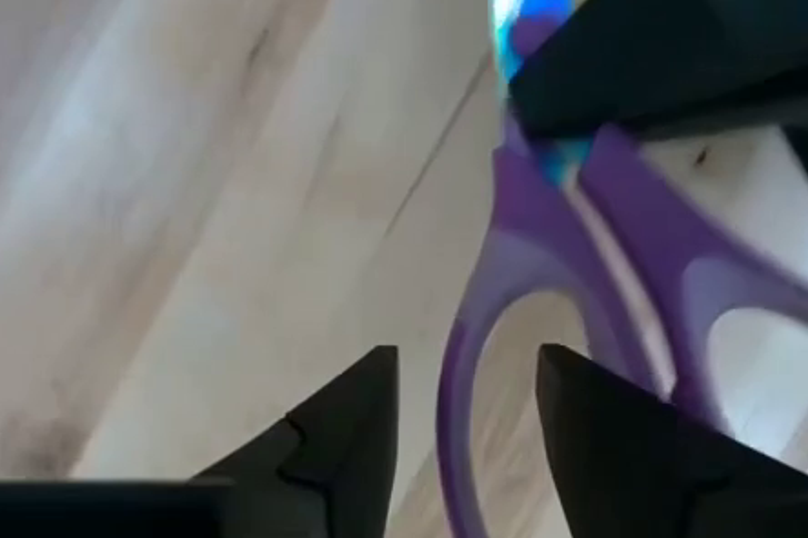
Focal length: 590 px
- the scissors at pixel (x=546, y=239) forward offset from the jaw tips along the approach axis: 0.011 metres
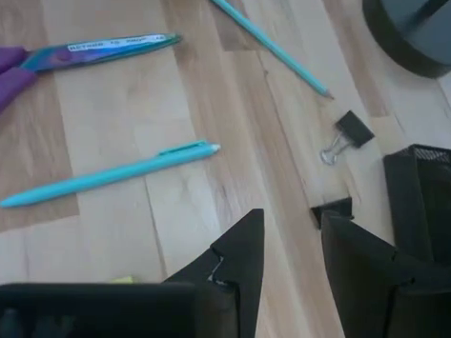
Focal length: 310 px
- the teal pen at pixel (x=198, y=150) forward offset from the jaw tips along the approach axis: 0.126 metres
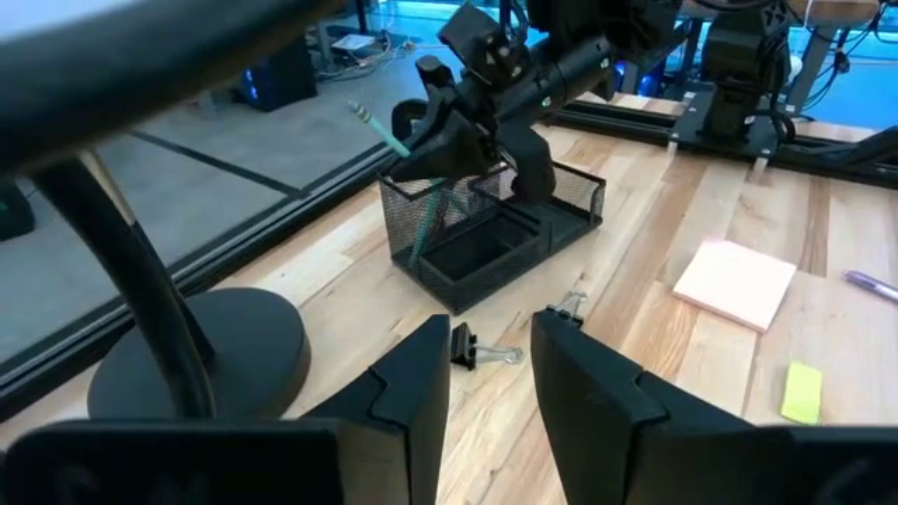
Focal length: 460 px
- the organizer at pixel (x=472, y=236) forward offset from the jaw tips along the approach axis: 0.324 metres
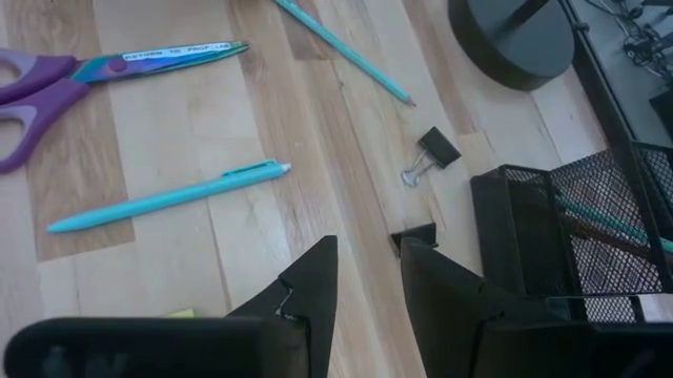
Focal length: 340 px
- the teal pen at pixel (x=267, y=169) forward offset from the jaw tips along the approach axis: 0.126 metres
